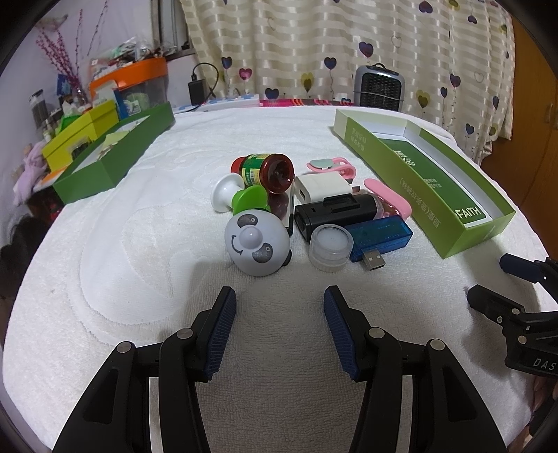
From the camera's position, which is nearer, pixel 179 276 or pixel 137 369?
pixel 137 369

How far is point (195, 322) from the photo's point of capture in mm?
84

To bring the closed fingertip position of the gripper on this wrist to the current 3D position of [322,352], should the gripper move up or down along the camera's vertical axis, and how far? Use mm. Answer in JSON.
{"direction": "down", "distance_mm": 25}

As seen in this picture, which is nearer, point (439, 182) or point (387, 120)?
point (439, 182)

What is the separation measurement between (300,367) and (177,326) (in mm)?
72

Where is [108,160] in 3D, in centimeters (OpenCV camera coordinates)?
(-20.5, -9.3, 18.7)

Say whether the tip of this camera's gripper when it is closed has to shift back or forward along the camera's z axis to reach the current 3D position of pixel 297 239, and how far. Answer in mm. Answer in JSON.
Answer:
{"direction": "forward", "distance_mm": 20}

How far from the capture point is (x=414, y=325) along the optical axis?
4.04 inches

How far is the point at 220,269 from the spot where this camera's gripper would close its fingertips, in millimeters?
40

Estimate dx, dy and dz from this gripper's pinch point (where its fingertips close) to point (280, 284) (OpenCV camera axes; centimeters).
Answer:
(0.2, -0.6, -0.3)

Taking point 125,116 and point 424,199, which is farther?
point 125,116

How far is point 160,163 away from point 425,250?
305 millimetres

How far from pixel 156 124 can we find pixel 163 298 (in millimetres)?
319

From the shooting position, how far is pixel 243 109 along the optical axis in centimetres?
37.4

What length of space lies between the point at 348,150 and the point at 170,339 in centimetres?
27.3

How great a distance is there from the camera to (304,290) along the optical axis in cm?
12.4

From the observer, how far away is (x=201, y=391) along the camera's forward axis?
83 mm

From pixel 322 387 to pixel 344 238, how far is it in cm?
8.8

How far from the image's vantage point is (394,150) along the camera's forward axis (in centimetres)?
25.3

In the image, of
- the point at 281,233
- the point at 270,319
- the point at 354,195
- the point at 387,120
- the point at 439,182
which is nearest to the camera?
the point at 270,319

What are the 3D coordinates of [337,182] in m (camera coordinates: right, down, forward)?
(0.048, -0.044, 0.168)

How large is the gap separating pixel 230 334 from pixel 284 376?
0.119ft

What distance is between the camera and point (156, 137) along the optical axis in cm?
29.5

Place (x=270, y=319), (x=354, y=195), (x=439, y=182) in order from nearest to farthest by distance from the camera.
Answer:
(x=270, y=319), (x=354, y=195), (x=439, y=182)

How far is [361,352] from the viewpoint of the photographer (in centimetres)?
6.7

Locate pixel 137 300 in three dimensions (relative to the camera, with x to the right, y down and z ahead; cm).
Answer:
(-9.4, 4.2, 11.6)

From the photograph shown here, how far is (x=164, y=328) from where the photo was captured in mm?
105
